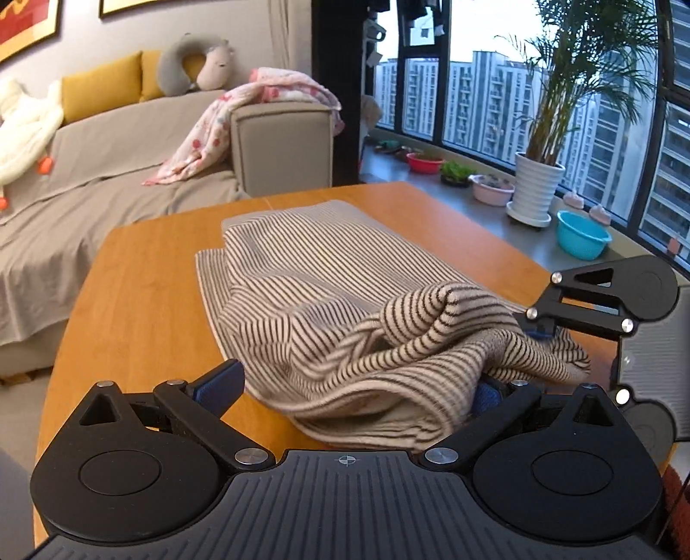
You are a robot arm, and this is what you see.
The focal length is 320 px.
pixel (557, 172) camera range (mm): 1473
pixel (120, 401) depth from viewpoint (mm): 72
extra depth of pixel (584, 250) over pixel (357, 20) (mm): 425
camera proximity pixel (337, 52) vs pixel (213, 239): pixel (213, 239)
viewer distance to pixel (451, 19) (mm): 1974
